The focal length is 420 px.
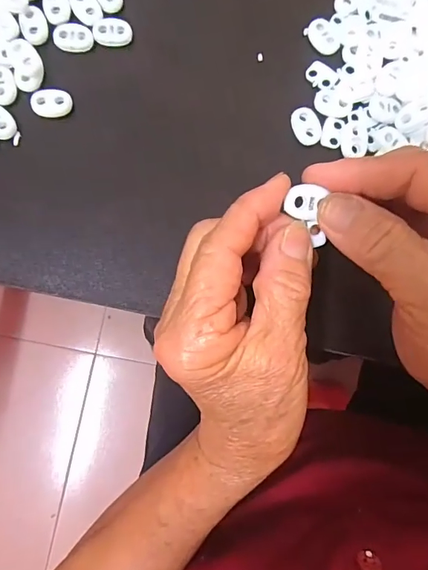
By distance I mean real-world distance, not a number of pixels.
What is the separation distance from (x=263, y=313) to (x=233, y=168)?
4.38 inches

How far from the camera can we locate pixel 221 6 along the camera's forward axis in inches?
10.30

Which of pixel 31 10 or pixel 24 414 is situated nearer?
pixel 31 10

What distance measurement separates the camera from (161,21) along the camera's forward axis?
25.8cm

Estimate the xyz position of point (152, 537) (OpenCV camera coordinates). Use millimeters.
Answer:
(-32, 132, 222)

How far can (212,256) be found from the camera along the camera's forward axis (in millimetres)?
167

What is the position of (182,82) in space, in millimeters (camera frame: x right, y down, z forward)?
(-19, -122, 256)

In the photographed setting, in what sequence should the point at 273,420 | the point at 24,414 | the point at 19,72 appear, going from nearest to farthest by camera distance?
the point at 273,420, the point at 19,72, the point at 24,414

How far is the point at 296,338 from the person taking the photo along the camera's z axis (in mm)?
171

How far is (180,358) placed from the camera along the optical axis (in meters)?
0.163

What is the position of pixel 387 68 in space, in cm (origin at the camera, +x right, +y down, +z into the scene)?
(10.2, -12.7, 24.9)

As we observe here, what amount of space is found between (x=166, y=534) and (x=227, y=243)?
15.6 centimetres

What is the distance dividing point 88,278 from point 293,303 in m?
0.117

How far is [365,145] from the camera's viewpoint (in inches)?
9.80

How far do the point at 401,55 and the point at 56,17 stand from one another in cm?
20.4

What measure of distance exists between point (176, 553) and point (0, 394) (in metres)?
1.015

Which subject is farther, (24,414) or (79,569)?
(24,414)

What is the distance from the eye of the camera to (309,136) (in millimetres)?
250

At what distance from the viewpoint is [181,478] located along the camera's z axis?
209mm

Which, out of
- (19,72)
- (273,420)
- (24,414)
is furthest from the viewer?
(24,414)

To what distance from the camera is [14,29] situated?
0.804 feet

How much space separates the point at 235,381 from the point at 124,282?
0.309ft

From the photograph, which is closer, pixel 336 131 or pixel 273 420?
pixel 273 420
